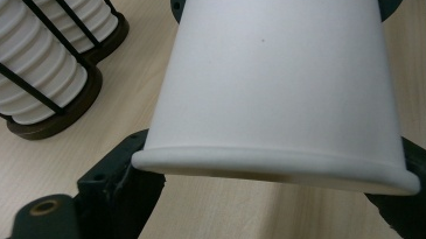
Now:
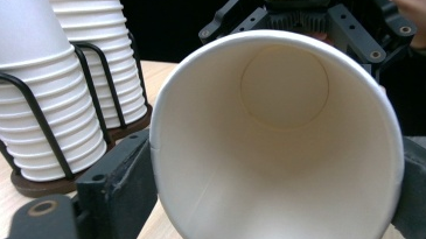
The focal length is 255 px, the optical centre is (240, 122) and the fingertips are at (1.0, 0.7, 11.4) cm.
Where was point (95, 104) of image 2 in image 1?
[49, 27]
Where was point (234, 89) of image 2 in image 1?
out of view
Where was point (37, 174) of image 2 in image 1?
[28, 116]
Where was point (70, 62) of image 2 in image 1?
out of view
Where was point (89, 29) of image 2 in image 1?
out of view
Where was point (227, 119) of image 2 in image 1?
out of view
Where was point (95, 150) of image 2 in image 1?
[73, 79]
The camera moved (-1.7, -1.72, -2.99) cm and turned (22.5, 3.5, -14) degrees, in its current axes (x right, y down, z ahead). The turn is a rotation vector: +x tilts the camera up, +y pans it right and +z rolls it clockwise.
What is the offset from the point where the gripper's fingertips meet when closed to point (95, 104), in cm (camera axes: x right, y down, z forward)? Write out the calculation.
Same point in image 1: (49, 27)
Lens distortion: small
Without the rotation = (49, 27) rotated by (-22.5, -3.5, 14) degrees = (60, 86)
Disparity in x = 60 - 95 = -35 px
Pixels from centre = 60 - 240 = -180 px
Depth = (focal length × move right - pixels from centre × move ahead) / disparity = (255 × (-1.7) - (-180) × (-2.99)) / (-35) = (-433.5 - 538.2) / (-35) = -971.7 / (-35) = 27.8 cm
Right of the camera ≈ -16.1 cm
Down from the camera ≈ -2.1 cm
Offset = (right, down, depth) - fingertips = (-16.1, -2.1, 27.8) - (1.0, 0.7, 11.4) = (-17.1, -2.8, 16.4) cm
Would the fingertips close on that exact spot? no
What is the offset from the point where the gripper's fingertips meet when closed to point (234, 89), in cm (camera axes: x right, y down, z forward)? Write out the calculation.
Same point in image 1: out of view, so can't triangulate
Depth by eye ≈ 11.9 cm
Right of the camera = (x - centre x) × depth / focal length = (234 - 240) × 11.9 / 255 = -0.3 cm
Down from the camera = (y - centre y) × depth / focal length = (89 - 122) × 11.9 / 255 = -1.5 cm
Offset = (right, down, depth) - fingertips = (-0.3, -1.5, 11.9) - (1.0, 0.7, 11.4) = (-1.3, -2.2, 0.5) cm
Would the fingertips close on that exact spot? no
